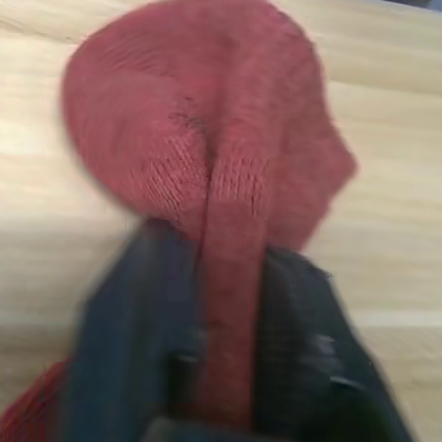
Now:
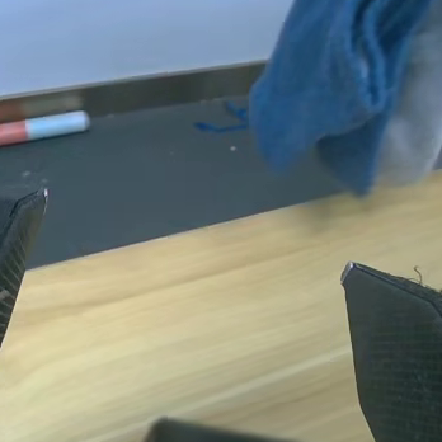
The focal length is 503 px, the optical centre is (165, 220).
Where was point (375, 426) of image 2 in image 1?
on the gripper
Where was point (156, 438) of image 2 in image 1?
on the gripper
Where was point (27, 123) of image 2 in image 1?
out of view
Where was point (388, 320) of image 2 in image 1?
on the gripper
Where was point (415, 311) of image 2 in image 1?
on the gripper
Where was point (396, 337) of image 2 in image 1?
on the gripper
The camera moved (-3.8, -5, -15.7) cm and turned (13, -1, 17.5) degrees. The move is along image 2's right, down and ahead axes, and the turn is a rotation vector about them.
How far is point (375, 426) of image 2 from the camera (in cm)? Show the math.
Same point in image 1: it moves with the camera, so can't triangulate
Depth by eye ~ 8.9 cm
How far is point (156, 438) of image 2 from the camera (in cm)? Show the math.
Same point in image 1: it moves with the camera, so can't triangulate
Depth by eye ~ 5.3 cm
